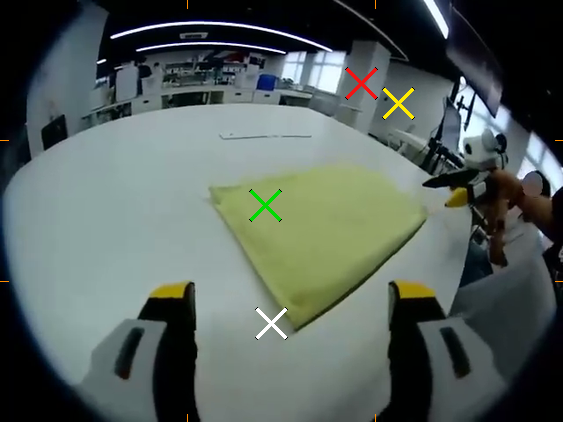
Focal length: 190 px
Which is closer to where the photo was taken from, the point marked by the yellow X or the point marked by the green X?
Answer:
the point marked by the green X
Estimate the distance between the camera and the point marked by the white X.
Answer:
14.0 centimetres
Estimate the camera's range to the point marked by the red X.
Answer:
329.2 centimetres
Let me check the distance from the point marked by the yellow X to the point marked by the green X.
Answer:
501.1 centimetres
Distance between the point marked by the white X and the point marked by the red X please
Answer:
456.5 centimetres
